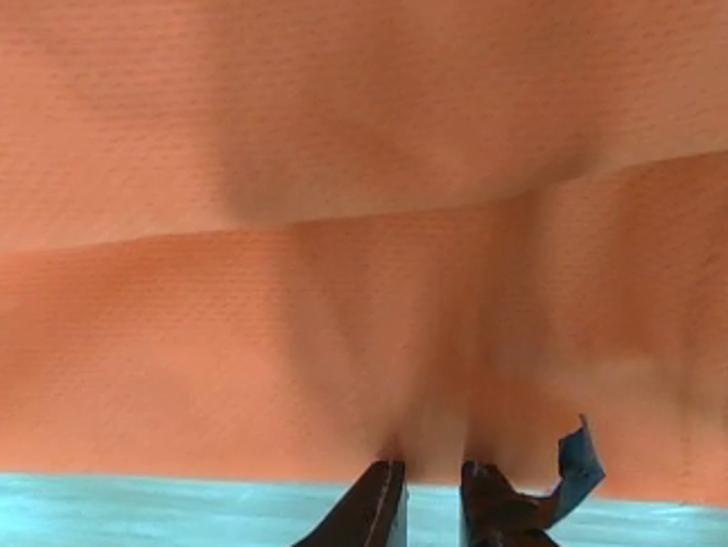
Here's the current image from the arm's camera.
(1) Quick one: depth of the spot at pixel 57,132? Round it.
Solution: Around 11 cm
(2) Quick one: depth of the spot at pixel 148,177? Round it.
Solution: Around 11 cm
(3) Quick one: depth of the spot at pixel 392,324? Round it.
Solution: Around 13 cm
(4) Quick one: depth of the spot at pixel 281,410? Round it.
Solution: Around 14 cm
(5) Quick one: depth of the spot at pixel 656,342? Round it.
Solution: Around 12 cm
(6) Quick one: depth of the spot at pixel 21,118? Round it.
Solution: Around 11 cm
(7) How far into the scene is the spot at pixel 442,283, counting from the camera? Round it.
Solution: Around 13 cm
